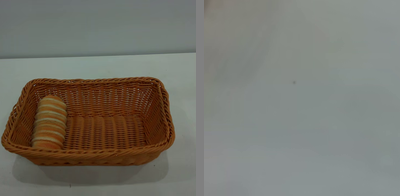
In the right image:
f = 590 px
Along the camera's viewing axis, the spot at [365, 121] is 456 mm out.
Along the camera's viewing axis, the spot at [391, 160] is 443 mm out.
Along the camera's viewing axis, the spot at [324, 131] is 451 mm out.
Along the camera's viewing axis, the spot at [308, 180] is 434 mm out.
